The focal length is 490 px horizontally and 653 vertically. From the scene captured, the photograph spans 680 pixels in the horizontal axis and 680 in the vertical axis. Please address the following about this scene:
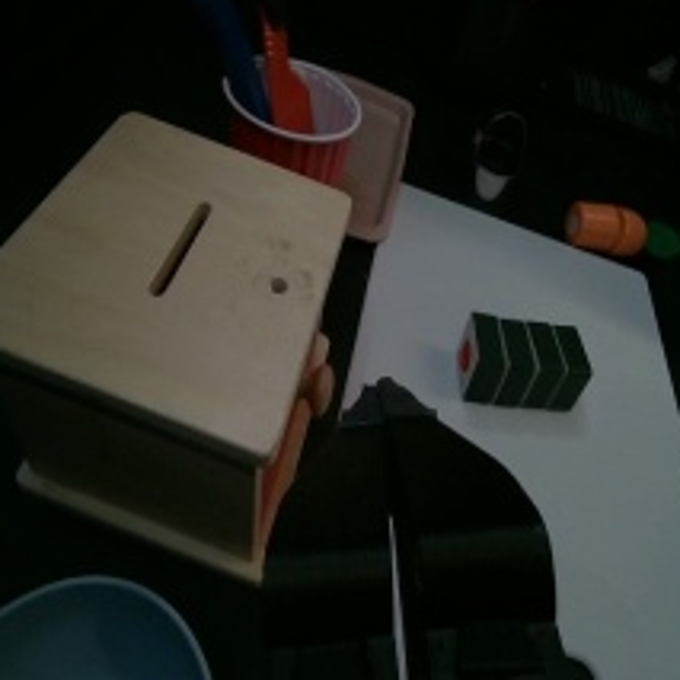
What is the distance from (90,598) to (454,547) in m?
0.215

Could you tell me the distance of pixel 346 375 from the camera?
1.229 feet

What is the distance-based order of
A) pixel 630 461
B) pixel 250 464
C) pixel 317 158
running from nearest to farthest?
pixel 250 464
pixel 317 158
pixel 630 461

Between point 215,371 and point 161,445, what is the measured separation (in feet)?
0.129

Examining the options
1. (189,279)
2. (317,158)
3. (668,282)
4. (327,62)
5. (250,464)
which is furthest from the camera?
(327,62)

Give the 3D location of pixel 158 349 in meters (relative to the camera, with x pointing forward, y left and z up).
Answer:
(0.226, 0.082, -0.003)

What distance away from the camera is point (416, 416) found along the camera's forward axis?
0.372ft

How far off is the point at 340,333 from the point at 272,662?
1.066 ft

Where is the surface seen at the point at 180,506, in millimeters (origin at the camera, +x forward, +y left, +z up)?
(268, 85, -67)

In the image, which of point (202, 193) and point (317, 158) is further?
point (317, 158)

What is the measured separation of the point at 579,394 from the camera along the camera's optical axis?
36.7 centimetres

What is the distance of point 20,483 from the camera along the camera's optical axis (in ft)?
0.987

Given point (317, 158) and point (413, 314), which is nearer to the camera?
point (317, 158)

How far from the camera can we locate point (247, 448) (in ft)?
0.677

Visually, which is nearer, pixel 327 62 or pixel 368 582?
pixel 368 582

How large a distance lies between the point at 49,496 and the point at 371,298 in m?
0.251

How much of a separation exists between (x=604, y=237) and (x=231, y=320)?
423mm

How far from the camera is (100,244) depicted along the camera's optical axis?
25.4cm

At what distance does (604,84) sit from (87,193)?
0.766 metres

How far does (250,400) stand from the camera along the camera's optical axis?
0.217 metres

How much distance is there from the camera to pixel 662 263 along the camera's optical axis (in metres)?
0.517

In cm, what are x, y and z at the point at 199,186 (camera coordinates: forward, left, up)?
(28.8, 8.1, 6.6)

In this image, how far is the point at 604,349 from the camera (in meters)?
0.430
